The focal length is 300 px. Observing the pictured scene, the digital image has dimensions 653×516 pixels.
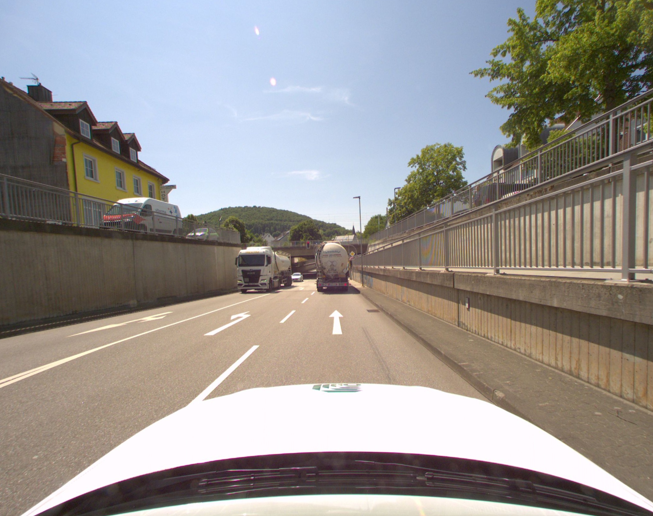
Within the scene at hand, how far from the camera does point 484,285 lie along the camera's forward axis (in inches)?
215

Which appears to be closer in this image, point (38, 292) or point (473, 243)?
point (473, 243)

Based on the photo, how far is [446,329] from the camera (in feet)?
22.1

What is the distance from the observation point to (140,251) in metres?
15.3

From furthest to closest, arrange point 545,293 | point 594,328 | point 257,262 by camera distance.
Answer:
1. point 257,262
2. point 545,293
3. point 594,328

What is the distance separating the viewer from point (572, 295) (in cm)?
341

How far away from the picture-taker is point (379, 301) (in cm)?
1375

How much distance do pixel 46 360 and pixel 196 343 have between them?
2.51 metres

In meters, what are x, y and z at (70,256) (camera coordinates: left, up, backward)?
(9.42, 0.05, -11.21)

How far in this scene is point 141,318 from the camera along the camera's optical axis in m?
10.7

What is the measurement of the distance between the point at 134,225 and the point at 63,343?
9.57m

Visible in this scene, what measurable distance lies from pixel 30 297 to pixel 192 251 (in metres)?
11.3

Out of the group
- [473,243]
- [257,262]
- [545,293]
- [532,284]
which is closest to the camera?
[545,293]

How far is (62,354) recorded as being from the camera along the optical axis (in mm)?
5828

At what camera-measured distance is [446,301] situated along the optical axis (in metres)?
7.63

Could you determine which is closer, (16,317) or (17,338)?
(17,338)

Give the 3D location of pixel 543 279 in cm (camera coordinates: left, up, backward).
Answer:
(-290, -29, -391)

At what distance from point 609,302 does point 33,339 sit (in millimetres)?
11120

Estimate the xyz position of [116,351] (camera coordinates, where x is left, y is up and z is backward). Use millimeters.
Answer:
(4279, -1884, -6114)

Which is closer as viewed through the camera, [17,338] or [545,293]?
[545,293]

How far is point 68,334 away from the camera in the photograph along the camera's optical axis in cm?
797

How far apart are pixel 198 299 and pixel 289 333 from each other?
44.1ft

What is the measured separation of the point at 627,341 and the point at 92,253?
613 inches
